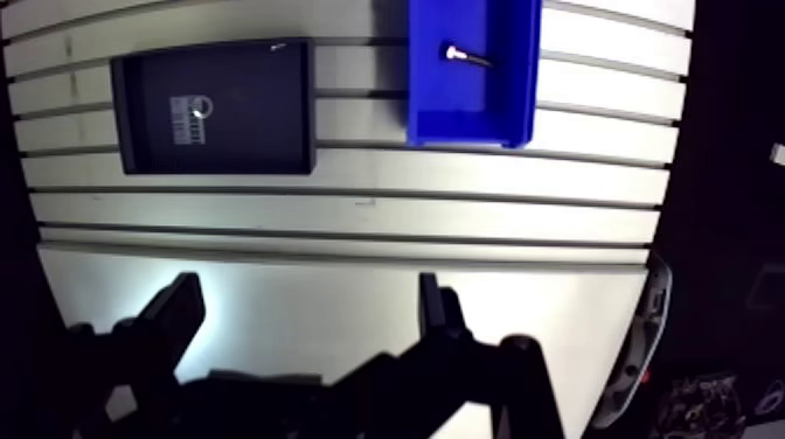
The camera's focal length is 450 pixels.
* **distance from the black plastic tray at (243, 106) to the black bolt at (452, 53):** 20.2 cm
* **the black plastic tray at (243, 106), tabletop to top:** 3.0 cm
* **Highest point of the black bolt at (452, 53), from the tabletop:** 2.2 cm
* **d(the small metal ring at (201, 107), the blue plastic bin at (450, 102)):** 24.2 cm
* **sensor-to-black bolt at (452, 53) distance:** 36.7 cm
